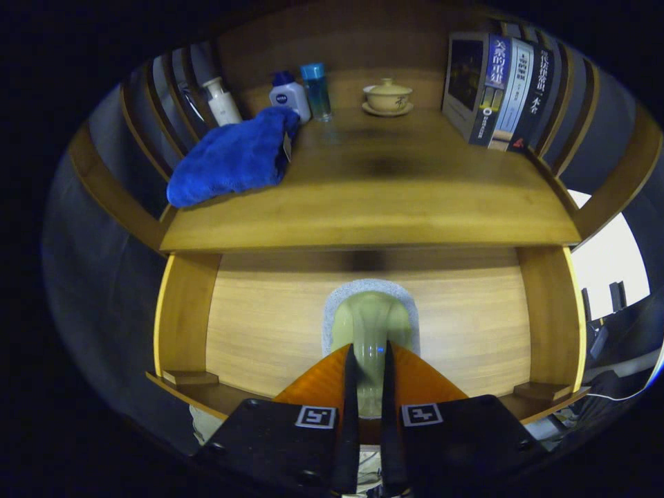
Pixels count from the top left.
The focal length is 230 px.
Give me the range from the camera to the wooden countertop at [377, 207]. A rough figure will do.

It's about 22 centimeters away.

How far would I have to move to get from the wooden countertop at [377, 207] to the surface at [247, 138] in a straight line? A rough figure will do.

19 centimeters

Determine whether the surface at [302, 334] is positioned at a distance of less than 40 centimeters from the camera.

Yep

